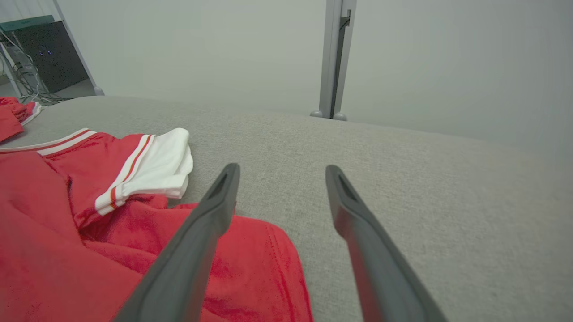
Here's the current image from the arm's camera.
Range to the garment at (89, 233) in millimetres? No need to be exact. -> I'd estimate 163 mm.
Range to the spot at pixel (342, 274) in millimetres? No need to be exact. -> I'd estimate 154 mm.
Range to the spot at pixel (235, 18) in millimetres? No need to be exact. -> I'd estimate 574 mm.
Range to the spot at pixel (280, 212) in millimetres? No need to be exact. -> I'd estimate 197 mm.
